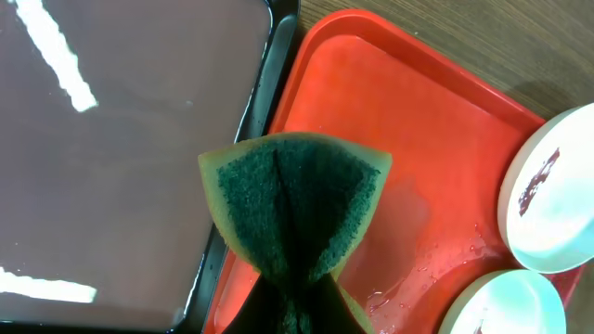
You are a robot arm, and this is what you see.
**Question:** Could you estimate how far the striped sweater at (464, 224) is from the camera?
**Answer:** no striped sweater in this image

**Question:** Tell me how far into the scene point (494, 174) sits, measured from the camera.
**Answer:** approx. 30.0 cm

